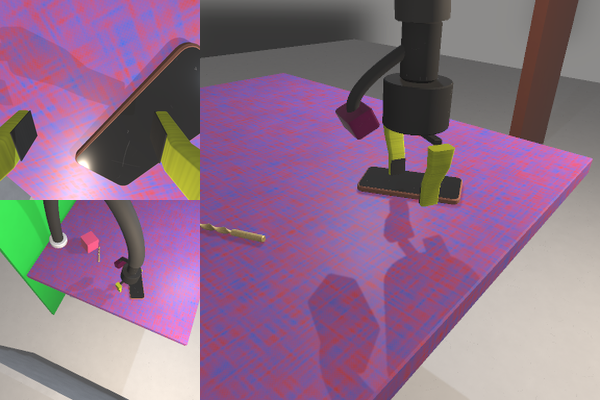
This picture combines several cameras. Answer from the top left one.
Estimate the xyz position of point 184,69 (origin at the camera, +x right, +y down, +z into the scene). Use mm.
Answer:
(57, -21, 98)

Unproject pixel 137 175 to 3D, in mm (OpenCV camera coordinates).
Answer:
(38, 77, 150)

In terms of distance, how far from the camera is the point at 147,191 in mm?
174

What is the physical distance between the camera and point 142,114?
116mm

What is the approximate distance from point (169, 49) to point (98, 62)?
49 mm

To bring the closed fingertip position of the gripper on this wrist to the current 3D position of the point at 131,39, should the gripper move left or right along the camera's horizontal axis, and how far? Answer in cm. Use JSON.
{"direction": "right", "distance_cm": 2.6}

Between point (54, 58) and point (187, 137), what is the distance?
0.12m

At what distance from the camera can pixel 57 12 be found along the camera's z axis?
0.310ft

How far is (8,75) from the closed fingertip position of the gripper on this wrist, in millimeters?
75

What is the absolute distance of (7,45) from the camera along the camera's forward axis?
10.6 cm

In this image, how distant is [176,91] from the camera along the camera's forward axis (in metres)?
0.10

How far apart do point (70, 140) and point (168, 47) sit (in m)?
0.11

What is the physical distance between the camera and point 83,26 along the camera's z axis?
97 millimetres

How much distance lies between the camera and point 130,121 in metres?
0.12

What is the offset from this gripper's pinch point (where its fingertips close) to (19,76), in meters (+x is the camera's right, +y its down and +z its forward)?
(-0.057, -0.034, 0.016)

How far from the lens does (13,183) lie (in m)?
0.53

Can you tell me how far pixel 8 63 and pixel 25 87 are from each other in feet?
0.07

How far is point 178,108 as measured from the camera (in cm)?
11.1

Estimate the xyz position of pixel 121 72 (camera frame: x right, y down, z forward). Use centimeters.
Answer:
(1.6, -2.0, 11.0)

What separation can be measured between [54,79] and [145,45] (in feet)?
0.23

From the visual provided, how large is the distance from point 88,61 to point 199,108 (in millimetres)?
91
